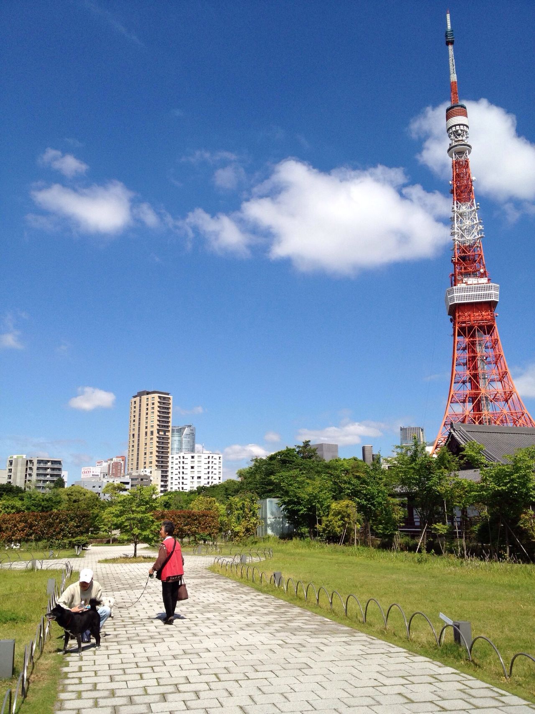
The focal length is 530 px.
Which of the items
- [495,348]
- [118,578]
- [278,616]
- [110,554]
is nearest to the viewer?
[278,616]

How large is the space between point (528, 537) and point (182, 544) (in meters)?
19.1

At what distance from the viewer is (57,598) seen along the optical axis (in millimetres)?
11086

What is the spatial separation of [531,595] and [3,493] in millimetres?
57606

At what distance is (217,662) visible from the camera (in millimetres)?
7082

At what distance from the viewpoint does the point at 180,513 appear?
29969mm

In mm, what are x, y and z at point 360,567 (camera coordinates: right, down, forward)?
(3330, 7562, 19062)

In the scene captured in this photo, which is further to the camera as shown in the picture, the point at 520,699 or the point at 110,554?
the point at 110,554

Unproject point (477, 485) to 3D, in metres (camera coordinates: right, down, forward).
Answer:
(7.87, 4.82, 19.83)

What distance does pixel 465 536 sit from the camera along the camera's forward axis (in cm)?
2255

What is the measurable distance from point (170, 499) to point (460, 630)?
204 ft

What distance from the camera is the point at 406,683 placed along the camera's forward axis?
20.6 feet

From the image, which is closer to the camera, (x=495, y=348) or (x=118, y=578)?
(x=118, y=578)

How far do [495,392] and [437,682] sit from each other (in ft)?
151

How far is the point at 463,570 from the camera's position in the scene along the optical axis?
17.5m

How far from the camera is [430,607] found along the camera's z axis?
11391mm

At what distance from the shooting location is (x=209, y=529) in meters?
30.2

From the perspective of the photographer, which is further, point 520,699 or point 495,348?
point 495,348

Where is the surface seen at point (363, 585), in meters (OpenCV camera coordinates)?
(2.64, 6.26, 14.53)

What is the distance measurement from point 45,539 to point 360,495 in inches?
687

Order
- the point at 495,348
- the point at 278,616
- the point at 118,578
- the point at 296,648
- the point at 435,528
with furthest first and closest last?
the point at 495,348 > the point at 435,528 > the point at 118,578 > the point at 278,616 > the point at 296,648

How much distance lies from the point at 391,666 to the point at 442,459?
17.0m

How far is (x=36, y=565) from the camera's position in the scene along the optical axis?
66.5 ft
